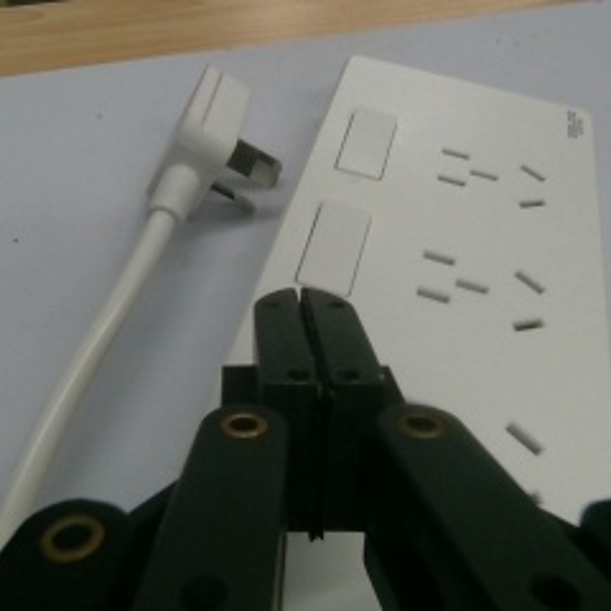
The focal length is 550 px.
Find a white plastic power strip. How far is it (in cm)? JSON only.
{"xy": [439, 230], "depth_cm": 14.9}
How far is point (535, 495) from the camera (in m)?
0.109
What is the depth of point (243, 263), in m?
0.172
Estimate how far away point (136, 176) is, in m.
0.190
